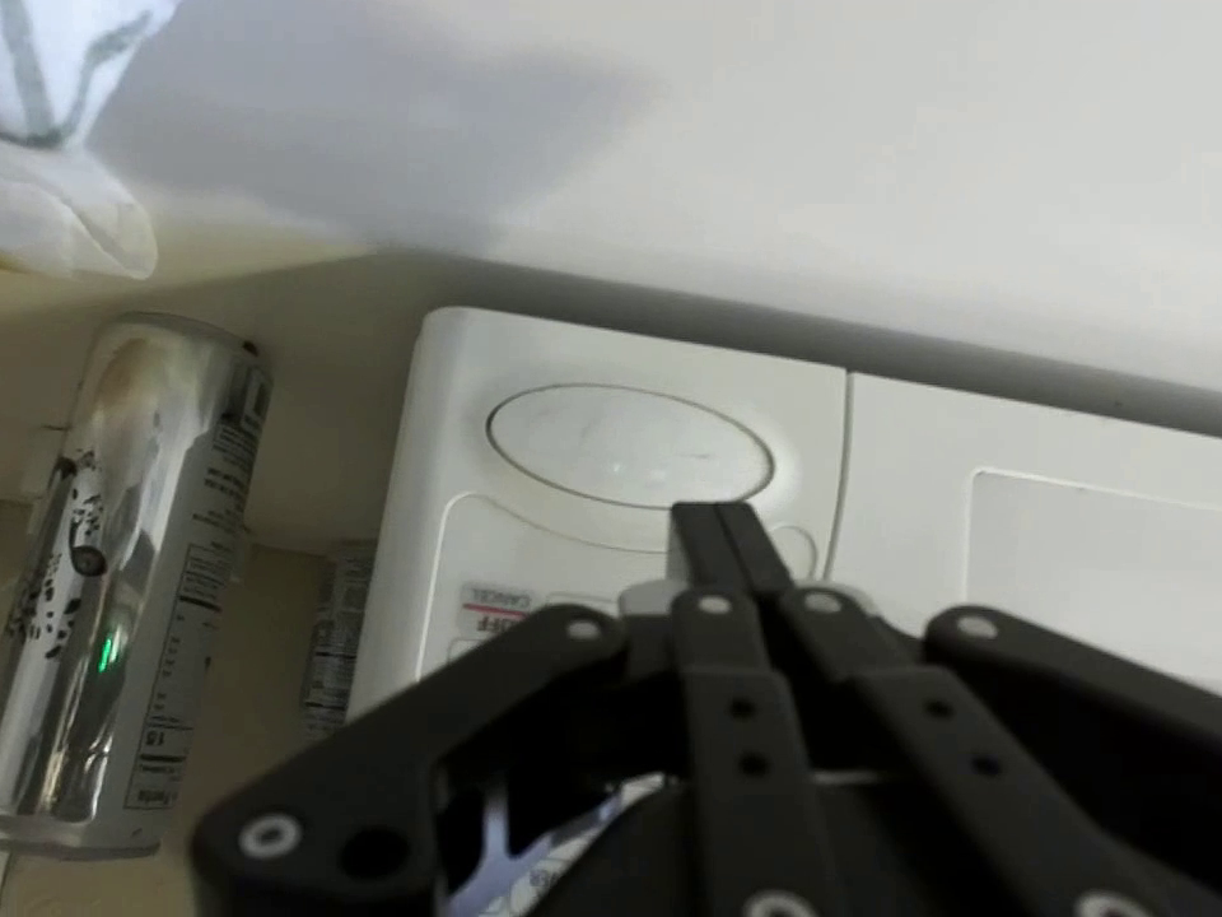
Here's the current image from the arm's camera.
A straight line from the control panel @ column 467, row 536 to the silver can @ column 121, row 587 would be 11 centimeters long.
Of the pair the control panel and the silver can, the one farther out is the silver can.
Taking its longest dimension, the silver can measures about 15 centimeters.
